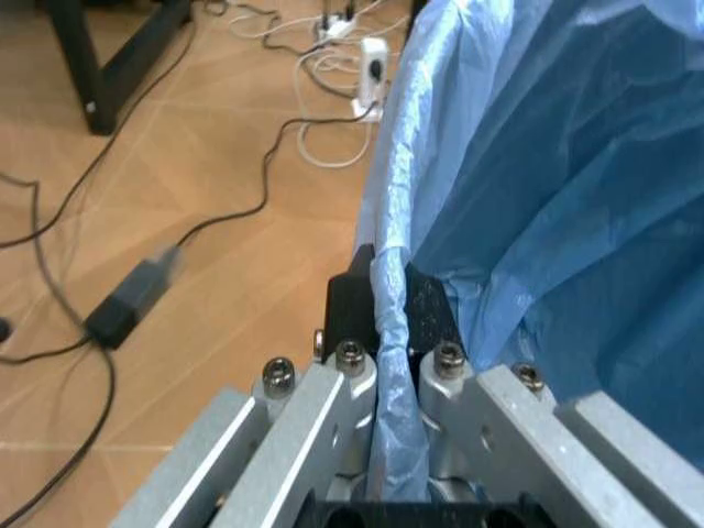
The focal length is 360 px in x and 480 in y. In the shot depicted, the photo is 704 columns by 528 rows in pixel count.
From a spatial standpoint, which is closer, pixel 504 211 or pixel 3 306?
pixel 504 211

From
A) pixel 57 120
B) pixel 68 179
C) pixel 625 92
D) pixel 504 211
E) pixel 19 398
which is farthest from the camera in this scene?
pixel 57 120

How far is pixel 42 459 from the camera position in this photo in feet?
1.50

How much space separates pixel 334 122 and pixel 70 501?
84.5cm

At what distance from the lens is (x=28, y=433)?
47.5cm

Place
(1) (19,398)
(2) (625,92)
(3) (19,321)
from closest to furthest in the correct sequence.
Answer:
(2) (625,92) < (1) (19,398) < (3) (19,321)

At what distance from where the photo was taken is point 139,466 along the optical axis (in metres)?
0.47

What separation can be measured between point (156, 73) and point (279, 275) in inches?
31.85

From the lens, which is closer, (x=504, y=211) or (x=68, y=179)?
(x=504, y=211)

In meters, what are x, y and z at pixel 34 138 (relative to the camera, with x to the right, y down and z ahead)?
(-0.787, -0.237, 0.868)

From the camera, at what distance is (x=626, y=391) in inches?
7.62

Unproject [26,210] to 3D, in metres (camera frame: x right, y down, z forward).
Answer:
(-0.671, -0.085, 0.722)

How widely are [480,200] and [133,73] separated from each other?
3.723ft

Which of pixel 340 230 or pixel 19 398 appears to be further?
pixel 340 230

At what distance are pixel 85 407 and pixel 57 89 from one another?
34.45 inches

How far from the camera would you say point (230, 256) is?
2.268ft

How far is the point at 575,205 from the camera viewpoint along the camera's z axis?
0.19m

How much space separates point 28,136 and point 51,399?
2.128 feet

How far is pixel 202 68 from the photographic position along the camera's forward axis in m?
1.17

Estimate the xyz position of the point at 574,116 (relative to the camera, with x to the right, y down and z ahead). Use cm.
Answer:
(10.9, -5.5, 17.3)

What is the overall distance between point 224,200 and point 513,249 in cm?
69.0

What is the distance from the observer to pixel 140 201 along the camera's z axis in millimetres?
762

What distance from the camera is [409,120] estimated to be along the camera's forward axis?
0.382 feet
